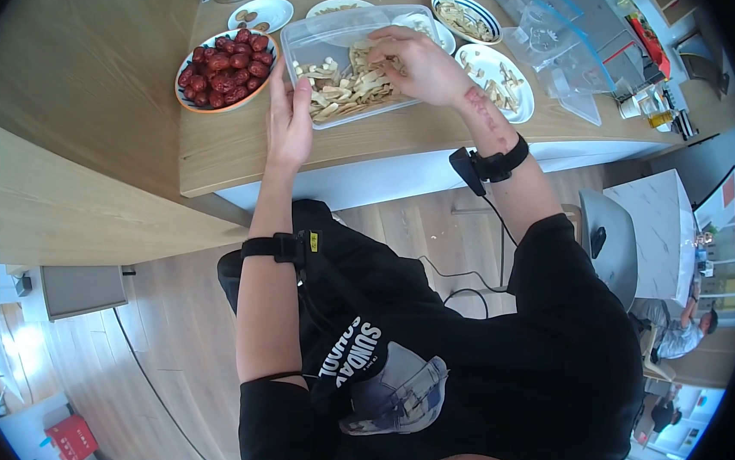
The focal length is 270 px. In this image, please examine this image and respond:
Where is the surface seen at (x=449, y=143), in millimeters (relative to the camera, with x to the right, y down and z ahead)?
(138, -141, 410)

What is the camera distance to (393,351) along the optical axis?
33.7cm

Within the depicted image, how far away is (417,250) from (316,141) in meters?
0.979

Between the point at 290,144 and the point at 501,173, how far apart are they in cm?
26.2

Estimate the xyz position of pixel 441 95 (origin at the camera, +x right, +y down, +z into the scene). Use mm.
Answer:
(88, -154, 271)

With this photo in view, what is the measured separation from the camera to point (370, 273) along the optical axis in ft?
1.580

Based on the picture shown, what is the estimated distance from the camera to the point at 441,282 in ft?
4.128

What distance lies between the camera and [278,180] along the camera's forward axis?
305mm

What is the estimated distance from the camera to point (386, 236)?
4.087 ft

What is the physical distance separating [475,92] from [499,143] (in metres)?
0.067

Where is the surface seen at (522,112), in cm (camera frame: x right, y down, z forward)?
(30.9, -22.5, 41.8)

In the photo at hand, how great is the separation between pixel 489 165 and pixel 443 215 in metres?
1.020

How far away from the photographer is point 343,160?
392 mm

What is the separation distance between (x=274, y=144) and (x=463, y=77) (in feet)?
0.805

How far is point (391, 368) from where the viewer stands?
330 millimetres

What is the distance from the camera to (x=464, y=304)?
1189mm

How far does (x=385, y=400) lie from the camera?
28.9cm
